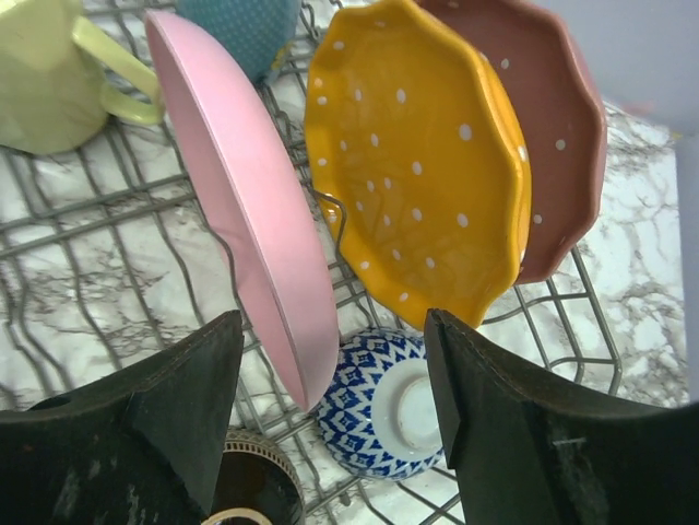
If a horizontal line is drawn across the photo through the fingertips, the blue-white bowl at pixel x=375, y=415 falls below it.
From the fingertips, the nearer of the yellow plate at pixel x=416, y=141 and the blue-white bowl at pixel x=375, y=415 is the yellow plate.
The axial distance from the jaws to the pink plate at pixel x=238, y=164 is 2.6 centimeters.
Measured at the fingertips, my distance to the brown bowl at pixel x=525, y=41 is 18.4 centimeters.
